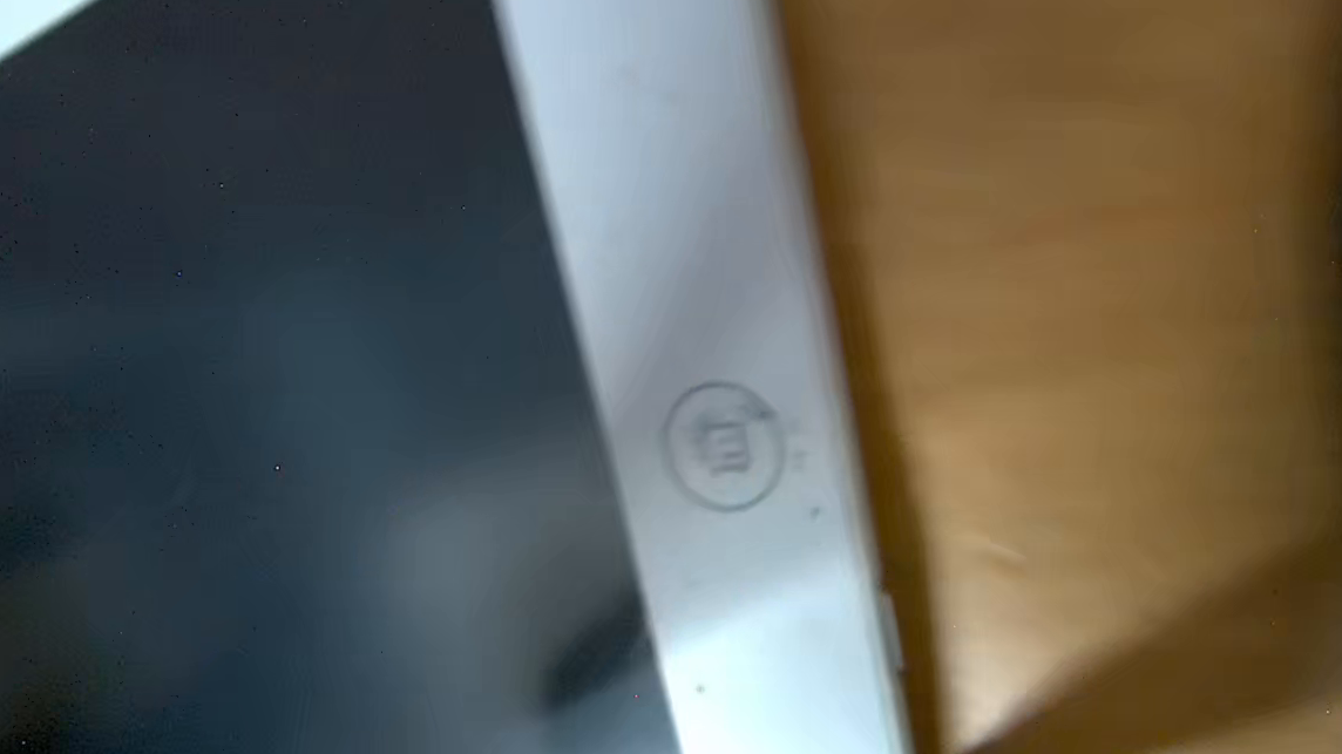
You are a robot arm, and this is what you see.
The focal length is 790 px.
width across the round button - 0.014 metres
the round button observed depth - 0.089 metres
